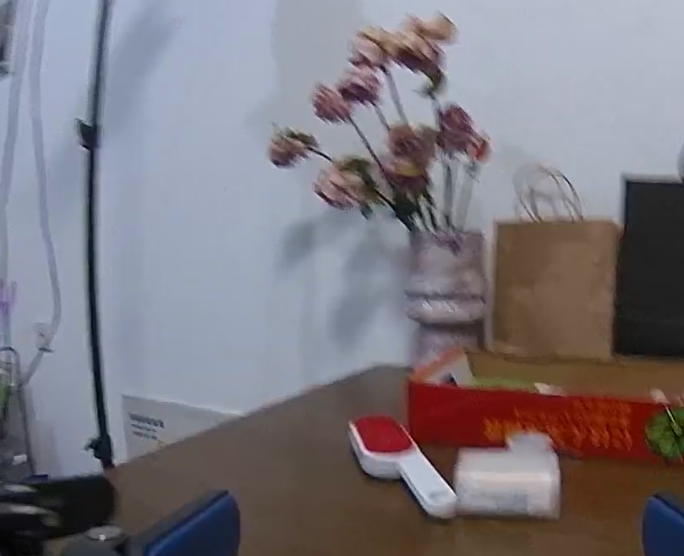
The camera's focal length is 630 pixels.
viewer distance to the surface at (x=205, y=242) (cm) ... 140
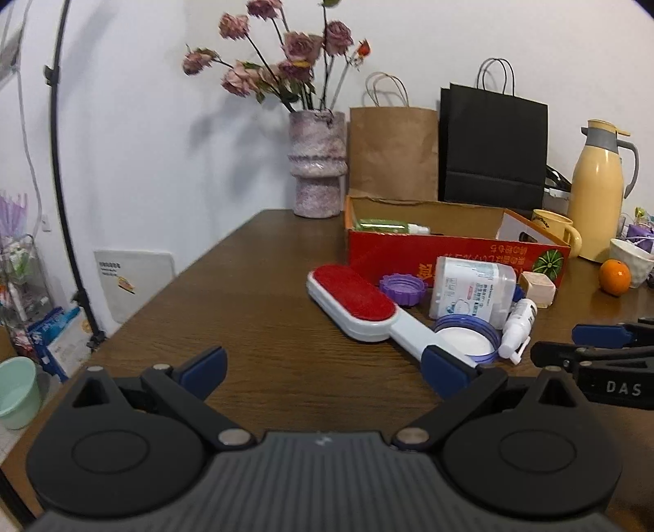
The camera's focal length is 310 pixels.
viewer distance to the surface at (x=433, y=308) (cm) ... 30
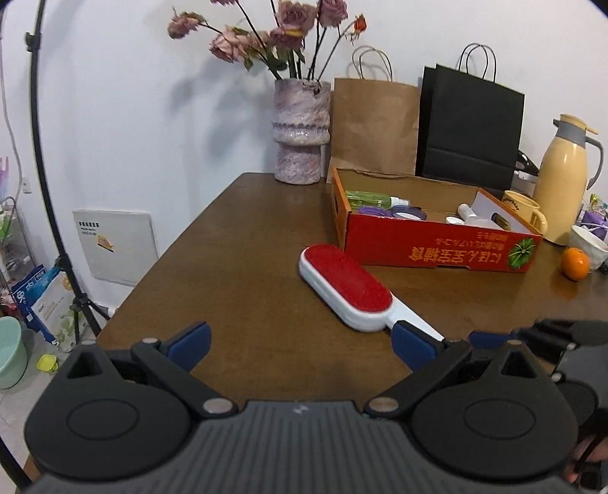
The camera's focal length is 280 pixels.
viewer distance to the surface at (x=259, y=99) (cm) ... 64
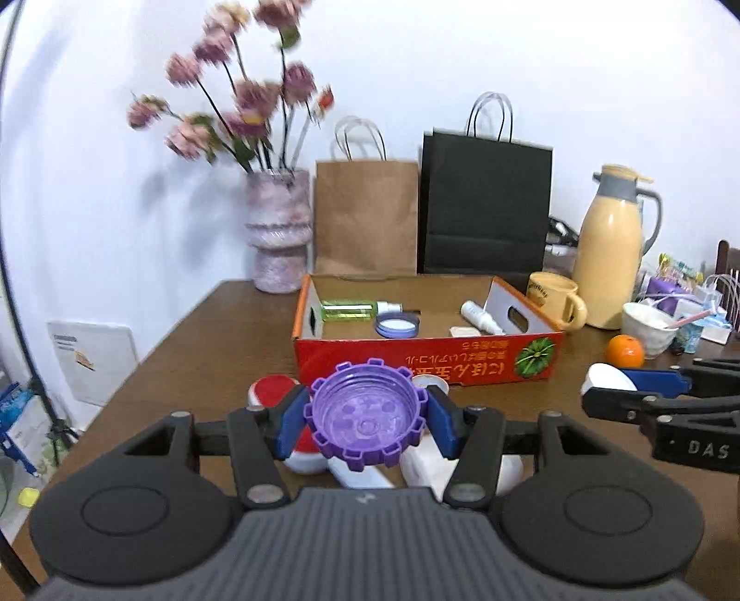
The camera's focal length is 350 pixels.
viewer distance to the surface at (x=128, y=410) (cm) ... 31
